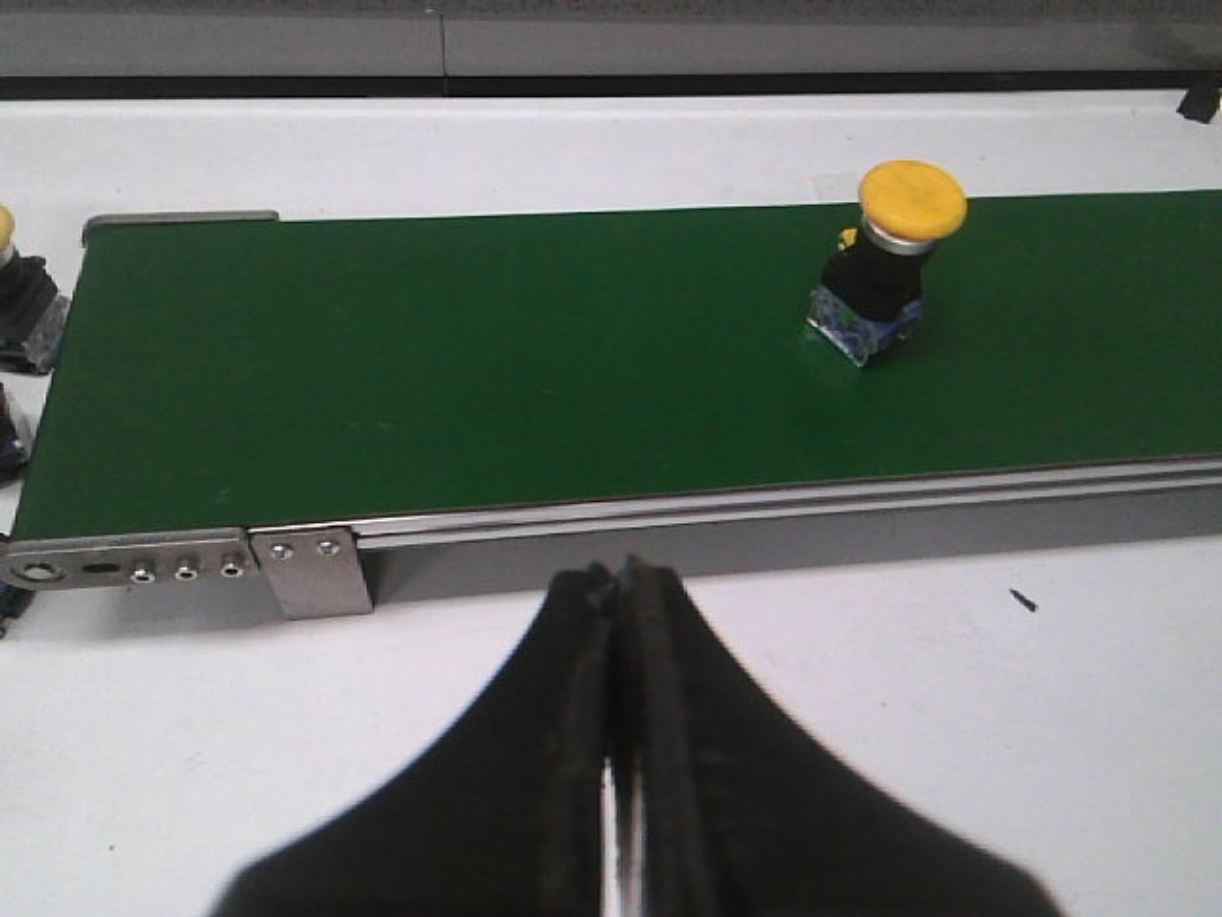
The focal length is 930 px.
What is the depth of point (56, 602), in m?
0.37
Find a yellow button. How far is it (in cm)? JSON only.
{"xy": [913, 201], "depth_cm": 33.2}
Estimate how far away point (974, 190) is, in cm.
55.6
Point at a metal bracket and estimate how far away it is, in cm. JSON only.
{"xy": [312, 564], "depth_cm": 33.6}
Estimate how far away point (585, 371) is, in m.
0.37
